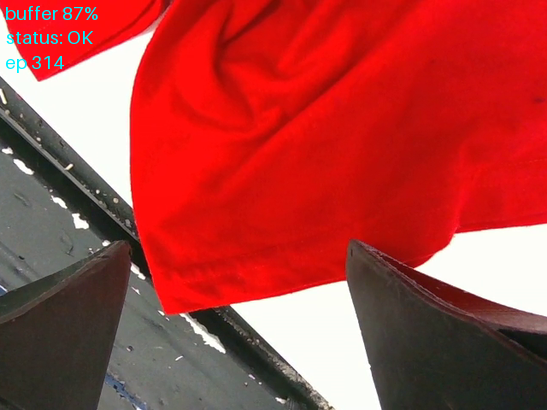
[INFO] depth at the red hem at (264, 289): 0.173 m
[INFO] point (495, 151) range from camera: 0.154 m
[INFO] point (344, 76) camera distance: 0.141 m
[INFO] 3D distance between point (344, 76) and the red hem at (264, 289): 0.099 m
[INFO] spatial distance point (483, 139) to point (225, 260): 0.117 m
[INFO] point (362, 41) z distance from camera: 0.138 m
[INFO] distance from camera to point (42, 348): 0.079 m
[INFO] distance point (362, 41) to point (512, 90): 0.060 m
